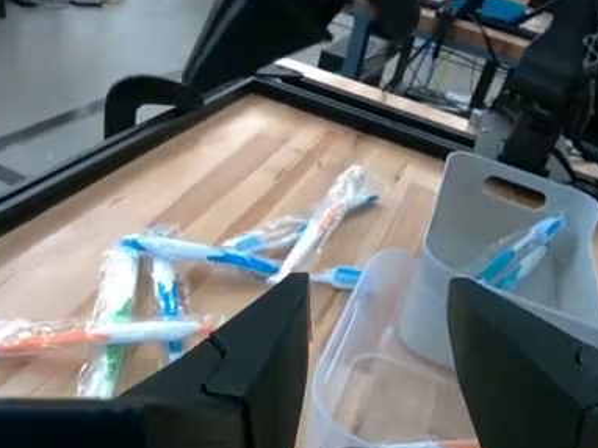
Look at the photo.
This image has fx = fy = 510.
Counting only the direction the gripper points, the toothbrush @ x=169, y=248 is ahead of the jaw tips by 0.254 m.
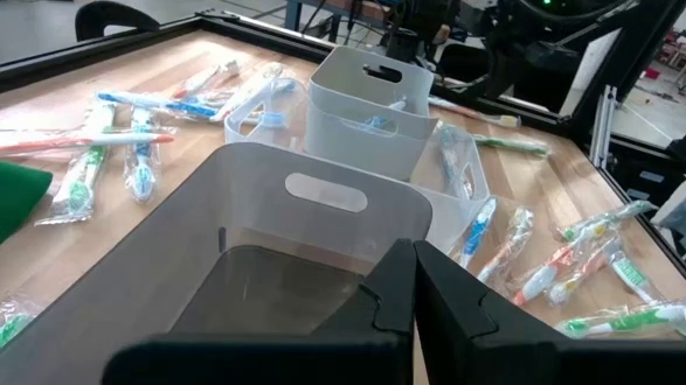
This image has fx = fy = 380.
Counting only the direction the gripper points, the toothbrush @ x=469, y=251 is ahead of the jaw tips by 0.224 m.
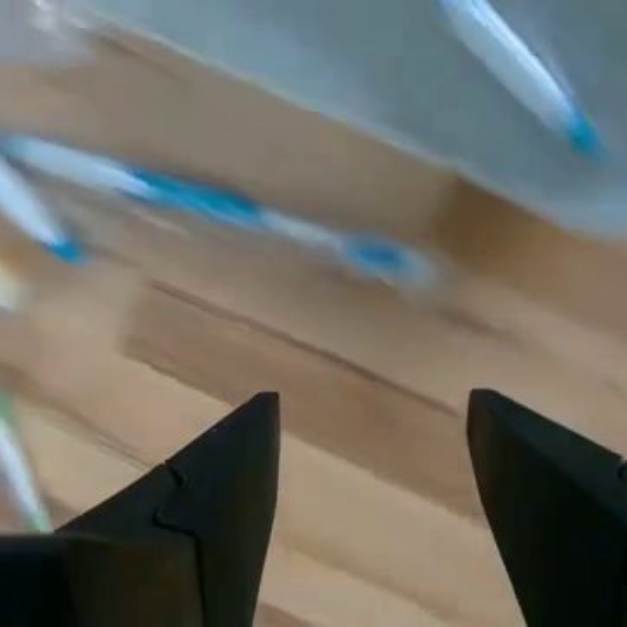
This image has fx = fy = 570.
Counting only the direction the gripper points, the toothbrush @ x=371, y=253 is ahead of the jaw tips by 0.125 m.
